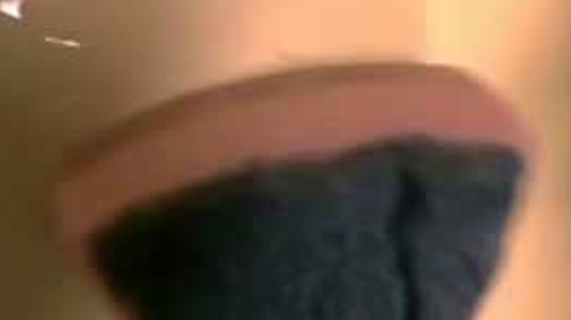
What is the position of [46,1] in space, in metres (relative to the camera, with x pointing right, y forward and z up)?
(-0.028, 0.089, 0.019)

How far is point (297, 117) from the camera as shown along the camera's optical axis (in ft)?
0.327

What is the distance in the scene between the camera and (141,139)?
0.095 m

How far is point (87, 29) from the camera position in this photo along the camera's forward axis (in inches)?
3.59

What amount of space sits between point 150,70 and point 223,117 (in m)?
0.011

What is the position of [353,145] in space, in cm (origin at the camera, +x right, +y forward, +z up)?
(1.0, 10.0, 0.2)

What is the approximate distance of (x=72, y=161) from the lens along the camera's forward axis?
9.3cm

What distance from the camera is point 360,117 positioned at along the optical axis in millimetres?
103

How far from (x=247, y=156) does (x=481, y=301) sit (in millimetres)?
51

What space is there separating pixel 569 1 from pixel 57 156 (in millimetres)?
85

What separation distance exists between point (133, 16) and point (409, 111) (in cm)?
4.2

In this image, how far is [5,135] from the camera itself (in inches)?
3.57

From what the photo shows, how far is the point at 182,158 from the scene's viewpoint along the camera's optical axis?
95mm

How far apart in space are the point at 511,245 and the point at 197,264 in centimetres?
6.0

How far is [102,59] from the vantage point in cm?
9.3

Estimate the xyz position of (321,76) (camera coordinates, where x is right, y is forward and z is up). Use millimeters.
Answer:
(5, 104, 12)

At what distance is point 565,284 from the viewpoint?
0.422 ft

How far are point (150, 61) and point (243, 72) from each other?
0.043 feet
